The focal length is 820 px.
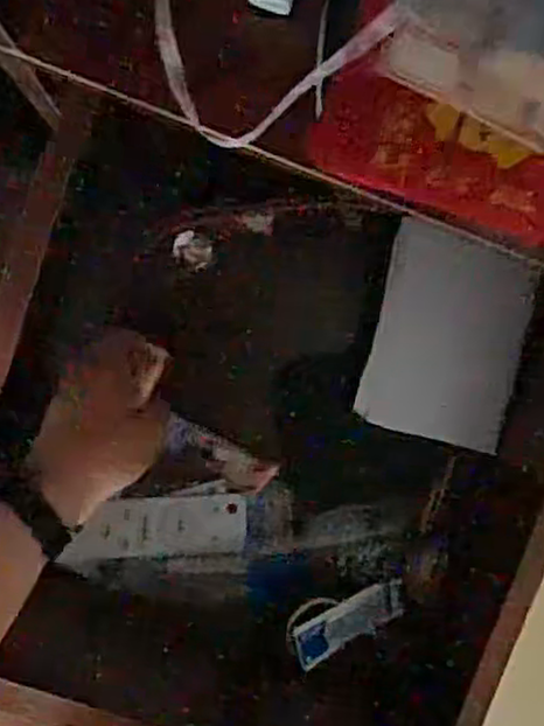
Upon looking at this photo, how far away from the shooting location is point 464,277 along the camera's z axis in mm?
507

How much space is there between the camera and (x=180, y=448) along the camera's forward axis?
0.549m

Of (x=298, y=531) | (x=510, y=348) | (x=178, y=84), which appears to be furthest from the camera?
(x=298, y=531)

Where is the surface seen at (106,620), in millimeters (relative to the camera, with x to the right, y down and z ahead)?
(-110, 171, 534)

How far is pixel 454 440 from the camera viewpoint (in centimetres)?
52.6

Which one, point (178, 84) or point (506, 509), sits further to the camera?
point (506, 509)

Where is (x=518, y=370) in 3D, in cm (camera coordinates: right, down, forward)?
(15.0, 0.5, 50.0)

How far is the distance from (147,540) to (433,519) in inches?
7.53

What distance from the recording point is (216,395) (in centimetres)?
55.1

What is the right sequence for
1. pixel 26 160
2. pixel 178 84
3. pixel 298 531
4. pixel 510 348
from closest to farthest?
pixel 178 84
pixel 26 160
pixel 510 348
pixel 298 531

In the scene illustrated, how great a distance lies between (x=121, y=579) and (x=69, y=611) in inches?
1.54

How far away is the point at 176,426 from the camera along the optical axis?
1.794 ft

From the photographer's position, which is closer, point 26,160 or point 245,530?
point 26,160

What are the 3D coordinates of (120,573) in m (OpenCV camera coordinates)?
(-0.101, 0.141, 0.540)

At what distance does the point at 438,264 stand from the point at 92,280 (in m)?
0.213

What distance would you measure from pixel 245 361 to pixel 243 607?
6.66 inches

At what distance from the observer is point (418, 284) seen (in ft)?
1.712

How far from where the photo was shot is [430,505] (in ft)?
1.758

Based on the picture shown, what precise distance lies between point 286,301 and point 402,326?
0.252 feet

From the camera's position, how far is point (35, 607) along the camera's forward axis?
1.696ft

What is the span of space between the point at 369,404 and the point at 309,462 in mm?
57

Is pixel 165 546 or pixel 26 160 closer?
pixel 26 160

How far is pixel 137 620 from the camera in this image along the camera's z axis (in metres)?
0.540
